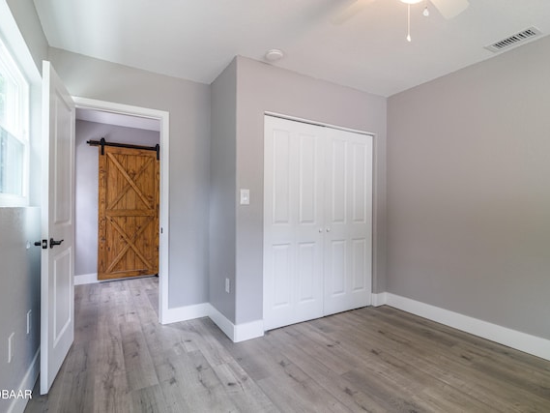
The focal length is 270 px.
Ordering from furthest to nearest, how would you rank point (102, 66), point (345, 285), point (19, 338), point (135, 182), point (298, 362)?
1. point (135, 182)
2. point (345, 285)
3. point (102, 66)
4. point (298, 362)
5. point (19, 338)

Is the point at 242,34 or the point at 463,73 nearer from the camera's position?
the point at 242,34

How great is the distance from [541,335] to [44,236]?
152 inches

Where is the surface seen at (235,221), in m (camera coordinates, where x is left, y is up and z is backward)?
(0.37, -0.14, -2.54)

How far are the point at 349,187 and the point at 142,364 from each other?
271 cm

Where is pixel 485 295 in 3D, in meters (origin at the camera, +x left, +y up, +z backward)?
(-2.00, -0.85, -2.68)

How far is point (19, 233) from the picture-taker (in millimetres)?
1631

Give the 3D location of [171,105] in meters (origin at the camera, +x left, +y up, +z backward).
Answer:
(1.12, 1.08, -2.90)

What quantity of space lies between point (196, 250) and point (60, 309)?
130cm

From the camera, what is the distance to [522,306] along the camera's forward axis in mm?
2456

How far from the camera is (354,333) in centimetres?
272

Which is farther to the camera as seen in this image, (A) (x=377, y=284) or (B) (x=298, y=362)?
(A) (x=377, y=284)

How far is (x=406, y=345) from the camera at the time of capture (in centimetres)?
248

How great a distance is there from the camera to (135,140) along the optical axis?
184 inches

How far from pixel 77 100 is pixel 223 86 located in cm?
136

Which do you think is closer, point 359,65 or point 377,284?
point 359,65

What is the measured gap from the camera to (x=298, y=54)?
253cm

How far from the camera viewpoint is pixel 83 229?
4267 mm

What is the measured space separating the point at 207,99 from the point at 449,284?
10.9 feet

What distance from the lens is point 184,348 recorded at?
2344mm

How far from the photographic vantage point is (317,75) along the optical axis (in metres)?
2.96

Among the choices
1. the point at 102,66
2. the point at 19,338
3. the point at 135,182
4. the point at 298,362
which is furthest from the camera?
the point at 135,182

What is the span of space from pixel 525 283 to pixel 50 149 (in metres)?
3.86
